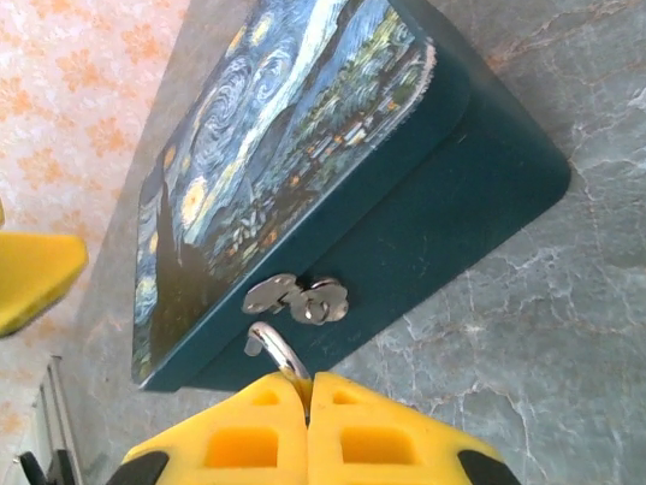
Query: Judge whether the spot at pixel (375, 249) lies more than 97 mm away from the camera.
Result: yes
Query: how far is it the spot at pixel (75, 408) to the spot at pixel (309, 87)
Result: around 50.9 cm
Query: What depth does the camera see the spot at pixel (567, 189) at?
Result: around 15.2 cm
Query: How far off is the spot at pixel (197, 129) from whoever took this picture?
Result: around 21.7 cm
